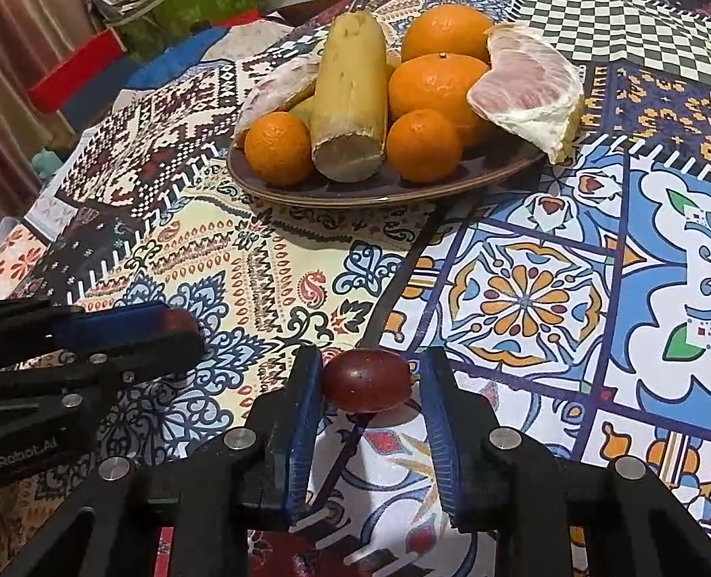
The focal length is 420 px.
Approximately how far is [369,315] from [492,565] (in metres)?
0.103

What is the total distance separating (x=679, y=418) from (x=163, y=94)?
47.1 centimetres

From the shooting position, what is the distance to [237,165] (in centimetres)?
21.8

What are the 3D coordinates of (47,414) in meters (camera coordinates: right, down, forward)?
(-0.091, 0.039, 0.095)

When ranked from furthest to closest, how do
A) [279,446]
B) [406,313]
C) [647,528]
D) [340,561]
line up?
[406,313], [340,561], [279,446], [647,528]

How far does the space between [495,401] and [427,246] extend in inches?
2.92

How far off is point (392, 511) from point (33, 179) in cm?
193.4

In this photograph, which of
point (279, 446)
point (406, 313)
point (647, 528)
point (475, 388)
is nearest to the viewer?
point (647, 528)

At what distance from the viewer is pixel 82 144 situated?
0.387m

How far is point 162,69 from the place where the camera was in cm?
83.9

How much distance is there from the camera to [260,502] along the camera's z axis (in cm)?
6.9

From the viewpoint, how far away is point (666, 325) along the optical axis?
0.389 ft

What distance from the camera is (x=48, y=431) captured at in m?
0.092

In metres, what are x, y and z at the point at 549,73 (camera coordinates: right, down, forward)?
(0.093, -0.102, 0.166)

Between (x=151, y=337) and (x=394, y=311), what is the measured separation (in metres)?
0.097

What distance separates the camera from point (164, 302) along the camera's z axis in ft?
0.661

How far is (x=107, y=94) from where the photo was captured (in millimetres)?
893

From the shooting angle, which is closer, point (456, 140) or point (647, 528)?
point (647, 528)

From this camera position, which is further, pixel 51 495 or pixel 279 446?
pixel 51 495

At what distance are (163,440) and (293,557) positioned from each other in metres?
0.070

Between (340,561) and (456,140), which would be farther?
(456,140)

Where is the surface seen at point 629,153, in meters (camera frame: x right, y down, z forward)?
(0.133, -0.064, 0.164)

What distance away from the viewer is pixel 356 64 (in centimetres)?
18.4
